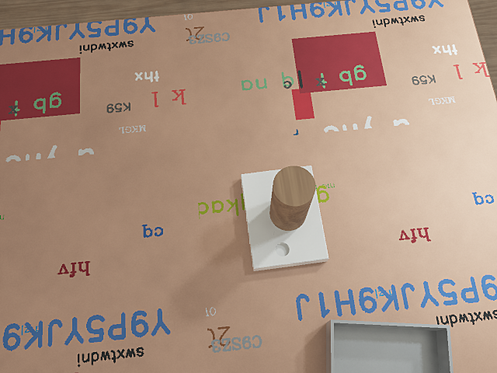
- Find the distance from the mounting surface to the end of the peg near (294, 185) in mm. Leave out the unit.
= 59
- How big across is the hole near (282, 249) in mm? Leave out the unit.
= 10
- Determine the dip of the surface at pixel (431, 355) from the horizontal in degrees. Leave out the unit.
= 0
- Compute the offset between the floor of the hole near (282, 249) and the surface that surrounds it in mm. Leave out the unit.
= 3
